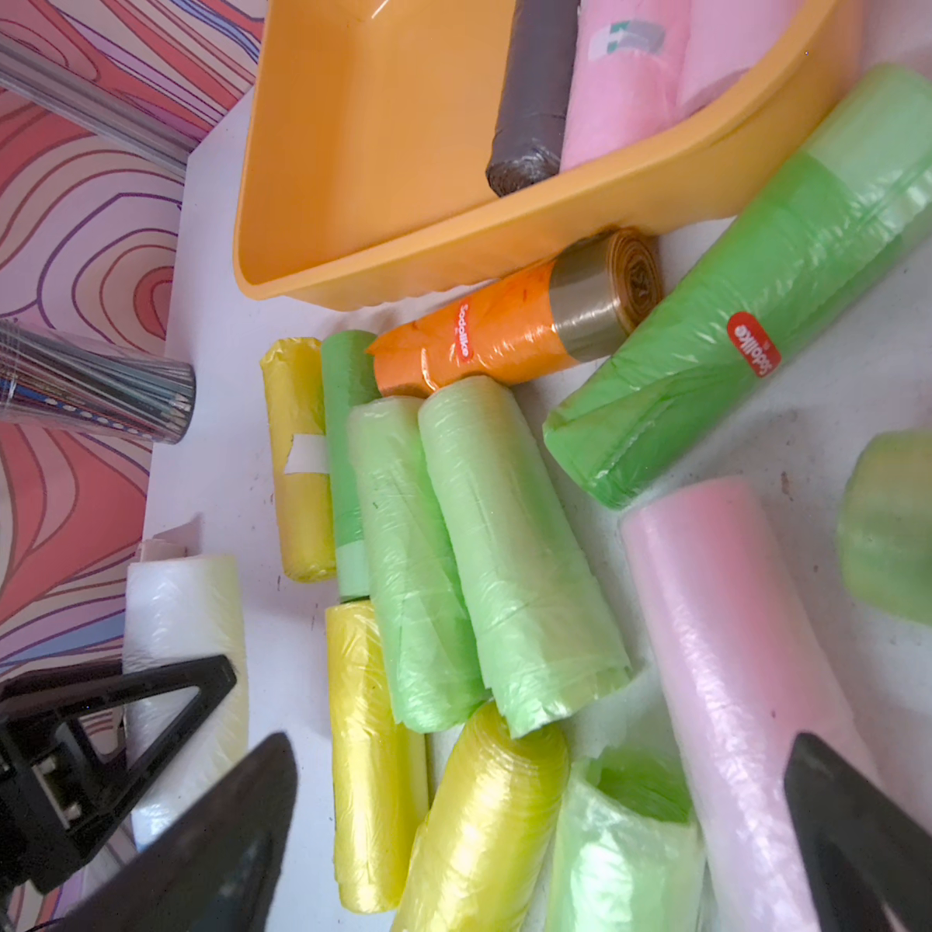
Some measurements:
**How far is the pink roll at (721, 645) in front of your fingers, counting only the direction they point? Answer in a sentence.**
For the fingertips to be even with the pink roll at (721, 645), the arm must advance 5.2 cm.

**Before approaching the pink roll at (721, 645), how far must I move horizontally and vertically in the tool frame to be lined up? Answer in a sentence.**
Aligning the claw with the pink roll at (721, 645) in the tool frame takes 5.2 cm to the right and 2.4 cm down.

